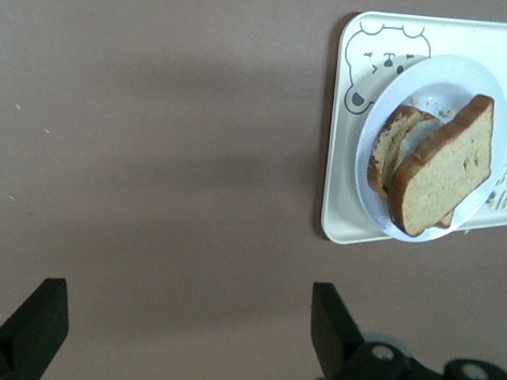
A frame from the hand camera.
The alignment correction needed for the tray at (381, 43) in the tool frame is 19 cm right and 15 cm up.
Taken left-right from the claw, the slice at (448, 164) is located 24 cm right.
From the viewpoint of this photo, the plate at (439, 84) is 48 cm away.
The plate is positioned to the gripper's right.
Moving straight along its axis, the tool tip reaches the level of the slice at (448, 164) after 26 cm.
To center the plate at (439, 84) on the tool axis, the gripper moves 27 cm right and 11 cm up.
